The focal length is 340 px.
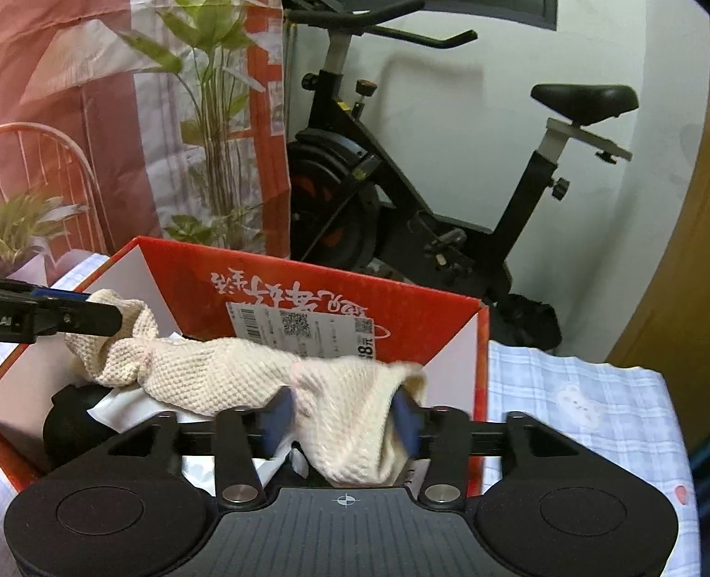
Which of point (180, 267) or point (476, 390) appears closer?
point (476, 390)

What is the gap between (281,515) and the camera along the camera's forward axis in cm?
4.8

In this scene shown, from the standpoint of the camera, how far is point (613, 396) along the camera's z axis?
29.9 cm

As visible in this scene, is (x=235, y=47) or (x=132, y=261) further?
(x=235, y=47)

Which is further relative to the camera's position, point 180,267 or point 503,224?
point 503,224

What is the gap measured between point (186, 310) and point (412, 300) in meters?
0.215

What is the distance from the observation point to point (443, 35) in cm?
81.4

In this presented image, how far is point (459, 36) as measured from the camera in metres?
0.721

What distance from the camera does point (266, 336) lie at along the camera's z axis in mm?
286

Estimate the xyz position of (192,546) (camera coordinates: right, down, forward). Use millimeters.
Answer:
(-25, 39, 37)

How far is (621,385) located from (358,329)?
342 millimetres

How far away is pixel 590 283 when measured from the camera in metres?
0.872

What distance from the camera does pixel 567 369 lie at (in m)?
0.337

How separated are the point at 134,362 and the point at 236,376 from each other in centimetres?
10.6

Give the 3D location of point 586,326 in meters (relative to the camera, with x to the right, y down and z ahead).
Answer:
(0.653, 0.094, 0.802)

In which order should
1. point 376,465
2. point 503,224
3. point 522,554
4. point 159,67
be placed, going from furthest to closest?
point 503,224, point 159,67, point 376,465, point 522,554

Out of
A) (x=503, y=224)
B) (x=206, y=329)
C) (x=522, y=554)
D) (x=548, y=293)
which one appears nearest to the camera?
(x=522, y=554)

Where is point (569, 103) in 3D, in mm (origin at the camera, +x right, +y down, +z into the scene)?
(425, -372, 509)

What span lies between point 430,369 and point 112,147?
24.87 inches

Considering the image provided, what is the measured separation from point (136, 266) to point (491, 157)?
3.238ft

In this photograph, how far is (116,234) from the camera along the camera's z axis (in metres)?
0.552

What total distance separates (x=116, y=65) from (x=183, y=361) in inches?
22.99

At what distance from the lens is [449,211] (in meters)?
1.099
